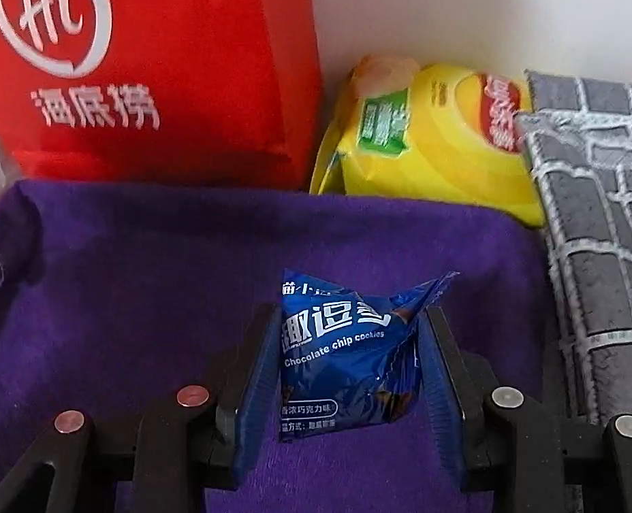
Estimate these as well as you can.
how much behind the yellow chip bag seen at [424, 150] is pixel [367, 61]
4.0 cm more distance.
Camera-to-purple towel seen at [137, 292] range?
23.1 cm, roughly.
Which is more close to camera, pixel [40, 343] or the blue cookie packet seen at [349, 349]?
The blue cookie packet seen at [349, 349] is the nearer one.
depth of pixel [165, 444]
Roughly 6.7 cm from the viewpoint.
